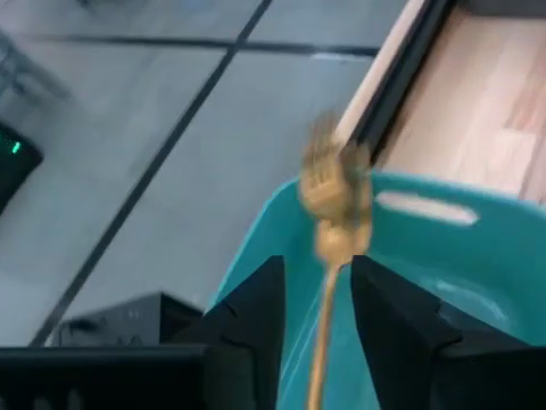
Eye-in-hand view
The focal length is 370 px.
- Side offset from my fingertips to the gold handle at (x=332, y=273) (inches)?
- right 0.5 in
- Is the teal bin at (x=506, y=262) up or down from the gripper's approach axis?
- down
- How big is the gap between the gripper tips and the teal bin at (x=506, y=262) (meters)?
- 0.112 m
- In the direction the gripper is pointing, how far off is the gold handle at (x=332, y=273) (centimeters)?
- 6.1 cm
